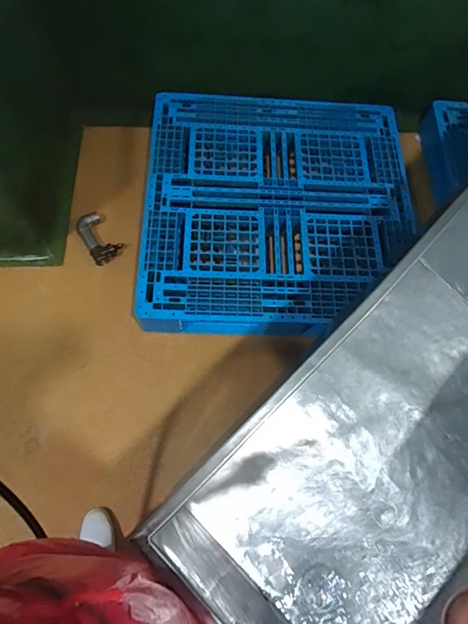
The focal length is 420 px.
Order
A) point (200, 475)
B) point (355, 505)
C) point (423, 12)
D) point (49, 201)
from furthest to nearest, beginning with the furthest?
point (423, 12) → point (49, 201) → point (355, 505) → point (200, 475)

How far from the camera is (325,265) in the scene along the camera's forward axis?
1686 mm

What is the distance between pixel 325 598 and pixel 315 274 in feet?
3.60

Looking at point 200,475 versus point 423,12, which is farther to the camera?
point 423,12

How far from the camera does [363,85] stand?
2072 mm

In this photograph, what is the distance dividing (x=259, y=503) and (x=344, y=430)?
374 mm

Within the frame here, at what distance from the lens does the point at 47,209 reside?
5.317ft

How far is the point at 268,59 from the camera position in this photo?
1983 mm

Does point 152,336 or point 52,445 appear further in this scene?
point 152,336

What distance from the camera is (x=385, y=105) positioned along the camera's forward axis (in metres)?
2.11

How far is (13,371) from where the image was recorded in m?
1.61

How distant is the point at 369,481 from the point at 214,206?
1201 mm

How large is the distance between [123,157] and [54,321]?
0.87m

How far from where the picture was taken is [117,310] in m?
1.71

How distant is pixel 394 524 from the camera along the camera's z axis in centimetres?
137.3

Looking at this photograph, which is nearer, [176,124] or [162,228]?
[162,228]

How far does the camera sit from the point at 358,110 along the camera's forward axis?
2.08 meters

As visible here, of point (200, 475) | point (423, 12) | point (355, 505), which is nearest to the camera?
point (200, 475)

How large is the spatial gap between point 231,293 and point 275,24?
1.24 meters

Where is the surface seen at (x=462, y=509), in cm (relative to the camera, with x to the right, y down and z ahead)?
(77.0, 66.3, 140.4)

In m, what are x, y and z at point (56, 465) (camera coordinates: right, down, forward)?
(-0.612, 0.530, 1.439)

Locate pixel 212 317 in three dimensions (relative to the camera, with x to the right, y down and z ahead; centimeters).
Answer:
(-8.1, 2.2, 156.9)

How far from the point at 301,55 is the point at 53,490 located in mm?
2106
